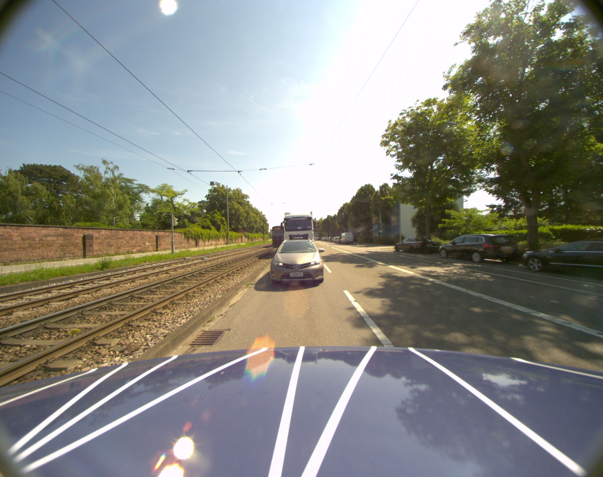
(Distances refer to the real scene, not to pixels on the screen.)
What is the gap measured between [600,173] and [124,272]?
46825 millimetres

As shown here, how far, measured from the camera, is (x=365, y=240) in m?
46.8

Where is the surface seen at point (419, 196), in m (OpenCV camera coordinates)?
(10.99, -4.11, 19.91)

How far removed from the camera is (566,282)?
24.7 ft

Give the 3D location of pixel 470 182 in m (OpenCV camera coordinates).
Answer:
(14.61, -5.02, 18.41)

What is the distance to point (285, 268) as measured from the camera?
6.38 m

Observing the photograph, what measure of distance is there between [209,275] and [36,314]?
207 inches

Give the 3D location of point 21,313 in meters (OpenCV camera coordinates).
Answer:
(-6.32, 1.64, 4.75)

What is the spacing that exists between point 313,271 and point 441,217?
2541cm

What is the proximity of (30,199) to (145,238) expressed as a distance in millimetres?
31627

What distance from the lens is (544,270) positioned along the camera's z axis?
858cm

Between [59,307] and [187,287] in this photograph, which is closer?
[59,307]

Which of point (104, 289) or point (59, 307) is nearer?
point (59, 307)

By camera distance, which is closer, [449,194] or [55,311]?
[55,311]

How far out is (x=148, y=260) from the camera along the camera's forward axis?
41.0 ft

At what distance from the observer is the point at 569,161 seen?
9.96m

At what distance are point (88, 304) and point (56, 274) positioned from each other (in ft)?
15.7

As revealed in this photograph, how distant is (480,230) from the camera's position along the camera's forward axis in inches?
900

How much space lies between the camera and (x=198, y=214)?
52.6 meters

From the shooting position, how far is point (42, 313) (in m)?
4.98

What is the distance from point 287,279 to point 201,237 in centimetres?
2716

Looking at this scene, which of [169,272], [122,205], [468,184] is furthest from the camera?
[122,205]

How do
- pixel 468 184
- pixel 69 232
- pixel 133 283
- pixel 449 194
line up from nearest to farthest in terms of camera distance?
pixel 133 283
pixel 69 232
pixel 468 184
pixel 449 194
